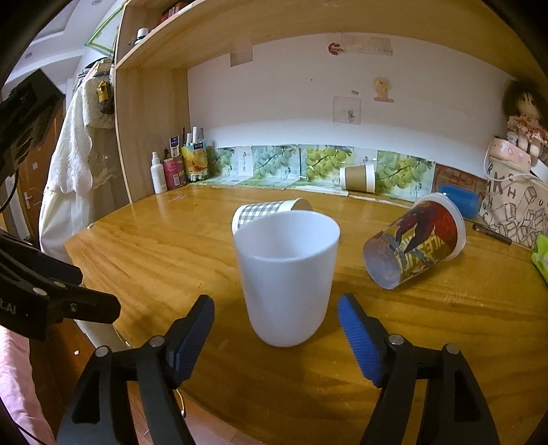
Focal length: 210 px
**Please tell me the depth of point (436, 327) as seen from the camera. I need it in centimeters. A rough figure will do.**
14 cm, roughly.

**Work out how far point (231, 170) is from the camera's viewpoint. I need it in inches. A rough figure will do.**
The depth is 26 in.

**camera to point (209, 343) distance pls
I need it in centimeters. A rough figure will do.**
Approximately 15 cm.

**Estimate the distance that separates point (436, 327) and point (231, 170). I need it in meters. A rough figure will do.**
My estimate is 0.68 m.

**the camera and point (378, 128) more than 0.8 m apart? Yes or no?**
no

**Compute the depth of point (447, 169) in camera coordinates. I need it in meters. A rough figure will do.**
Looks like 0.37 m.

